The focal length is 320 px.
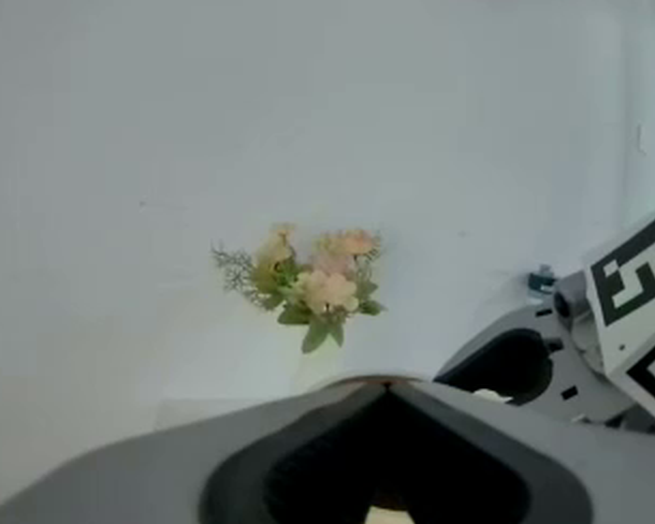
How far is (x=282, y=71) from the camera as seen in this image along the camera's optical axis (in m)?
0.45

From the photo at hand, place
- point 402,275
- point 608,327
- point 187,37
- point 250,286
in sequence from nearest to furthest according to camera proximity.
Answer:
point 608,327
point 250,286
point 187,37
point 402,275

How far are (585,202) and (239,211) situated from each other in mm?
815

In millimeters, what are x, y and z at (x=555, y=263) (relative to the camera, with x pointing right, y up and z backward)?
(549, -13, -671)

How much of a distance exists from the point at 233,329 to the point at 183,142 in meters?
0.29

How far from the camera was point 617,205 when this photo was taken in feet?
2.32

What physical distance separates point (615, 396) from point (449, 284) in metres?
0.48

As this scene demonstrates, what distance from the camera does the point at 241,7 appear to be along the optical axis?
414 mm

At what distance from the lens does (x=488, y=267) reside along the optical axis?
618mm

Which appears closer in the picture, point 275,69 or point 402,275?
point 275,69

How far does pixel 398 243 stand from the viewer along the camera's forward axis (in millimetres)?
556

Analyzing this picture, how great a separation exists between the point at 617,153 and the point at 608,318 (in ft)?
3.08

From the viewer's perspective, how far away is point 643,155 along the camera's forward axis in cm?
71.0

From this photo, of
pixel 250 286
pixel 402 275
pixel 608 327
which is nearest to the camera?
pixel 608 327

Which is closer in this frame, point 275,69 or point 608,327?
point 608,327

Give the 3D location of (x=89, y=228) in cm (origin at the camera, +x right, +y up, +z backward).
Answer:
(-35.1, 4.1, -43.4)

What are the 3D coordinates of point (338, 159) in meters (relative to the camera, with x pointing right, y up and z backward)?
(0.015, 0.163, -0.501)

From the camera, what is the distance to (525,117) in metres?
0.57

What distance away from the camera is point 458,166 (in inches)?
21.82

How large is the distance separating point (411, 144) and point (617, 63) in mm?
795

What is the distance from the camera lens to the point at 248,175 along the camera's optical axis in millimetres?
474

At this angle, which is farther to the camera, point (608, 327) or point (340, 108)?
point (340, 108)

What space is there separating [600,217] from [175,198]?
0.99m
